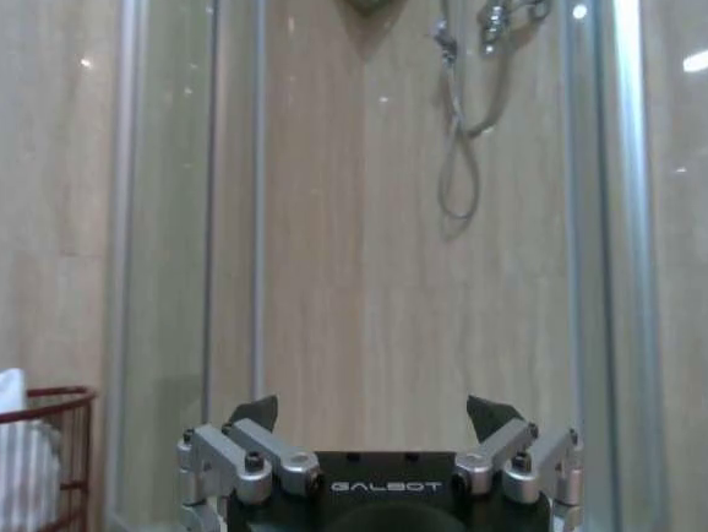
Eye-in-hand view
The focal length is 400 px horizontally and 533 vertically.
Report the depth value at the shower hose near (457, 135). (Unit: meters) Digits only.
1.32
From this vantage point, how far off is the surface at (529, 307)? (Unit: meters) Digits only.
1.11
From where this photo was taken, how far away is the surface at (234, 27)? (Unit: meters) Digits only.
0.67
